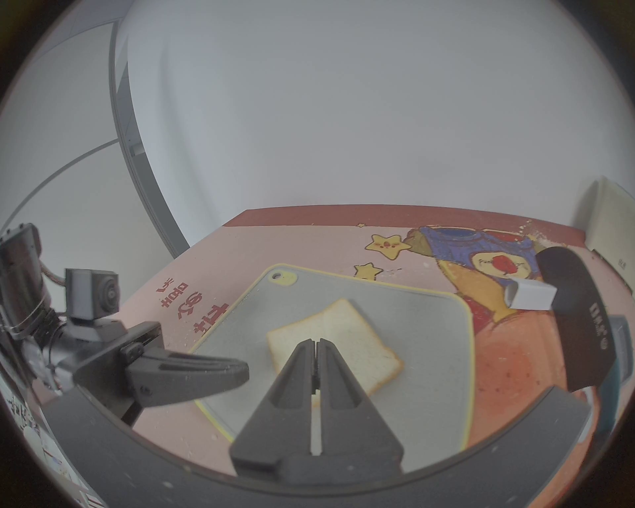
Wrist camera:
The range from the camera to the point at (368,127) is 27.9 centimetres.
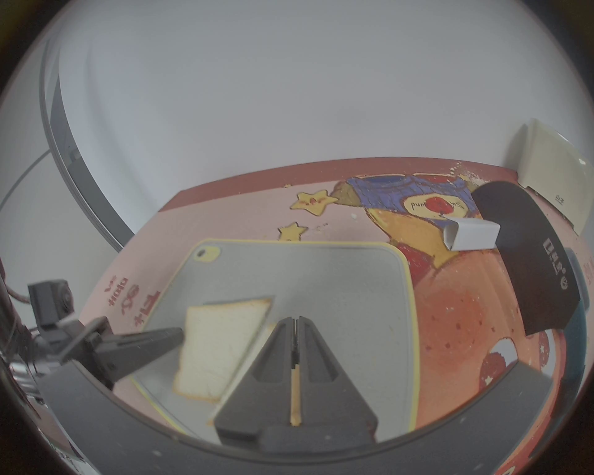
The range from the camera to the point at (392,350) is 8.4 centimetres.
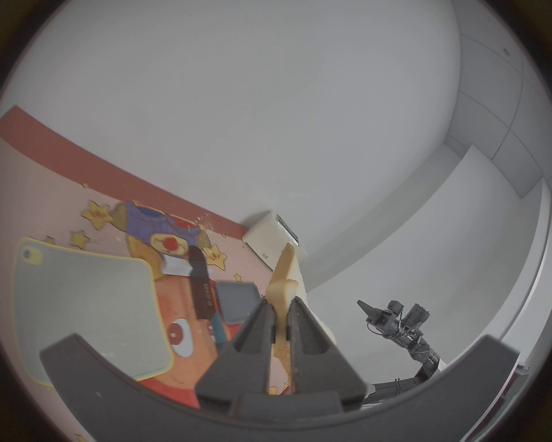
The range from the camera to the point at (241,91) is 21.2 centimetres.
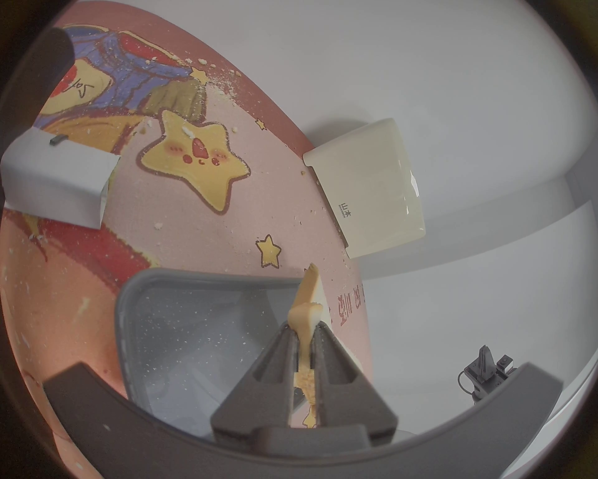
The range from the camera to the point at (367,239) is 27.2 centimetres.
